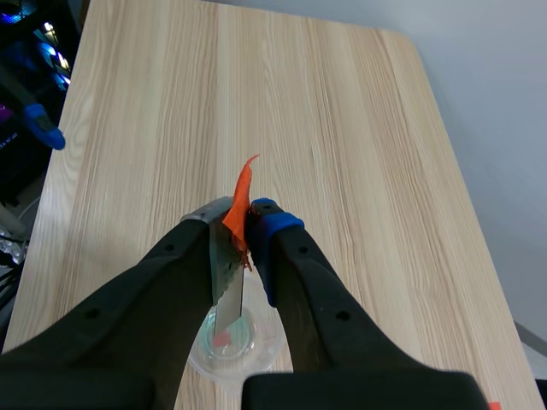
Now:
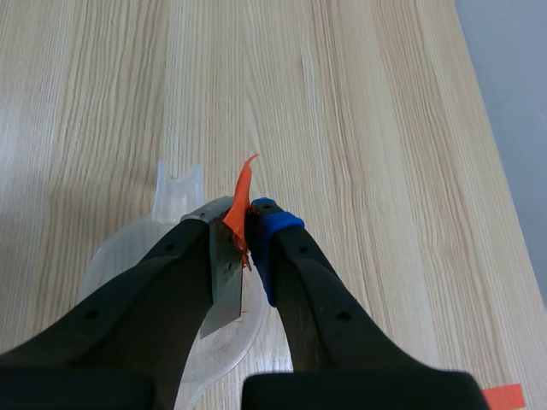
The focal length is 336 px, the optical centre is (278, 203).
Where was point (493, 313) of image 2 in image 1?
[473, 343]
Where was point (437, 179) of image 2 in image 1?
[421, 235]
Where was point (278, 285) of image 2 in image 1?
on the gripper
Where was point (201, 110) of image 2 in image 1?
hidden
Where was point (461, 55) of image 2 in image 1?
[439, 131]
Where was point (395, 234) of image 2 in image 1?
[388, 281]
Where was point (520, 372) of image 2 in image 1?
[499, 393]
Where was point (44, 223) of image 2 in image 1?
hidden
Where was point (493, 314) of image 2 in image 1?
[473, 345]
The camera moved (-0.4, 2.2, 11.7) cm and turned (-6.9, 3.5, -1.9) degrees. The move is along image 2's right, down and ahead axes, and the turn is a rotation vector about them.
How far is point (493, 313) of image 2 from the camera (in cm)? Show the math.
Same point in image 1: (473, 343)
Lens distortion: small
Corrected for the turn = (473, 343) rotated by (6.9, -3.5, 1.9) degrees = (435, 300)
Disparity in x = 435 - 493 = -58 px
Pixels from centre = 435 - 278 = 157 px
Depth = (focal length * move right - pixels from centre * move ahead) / disparity = (336 * (-0.4) - 157 * 11.7) / (-58) = (-134.4 - 1836.9) / (-58) = -1971.3 / (-58) = 34.0 cm
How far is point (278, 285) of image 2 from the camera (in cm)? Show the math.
Same point in image 1: it moves with the camera, so can't triangulate
Depth by eye ~ 10.1 cm
